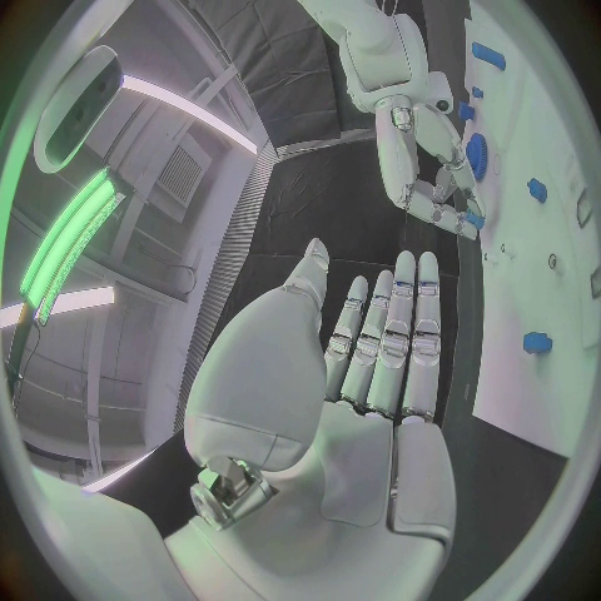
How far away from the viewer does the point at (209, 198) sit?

5.9 feet or so.

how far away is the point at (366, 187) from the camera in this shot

It's roughly 2.8 feet from the lens.

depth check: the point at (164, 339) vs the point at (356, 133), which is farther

That's the point at (164, 339).

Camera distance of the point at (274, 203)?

Maybe 4.0 feet.

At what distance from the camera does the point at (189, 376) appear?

Looks like 4.2 feet.

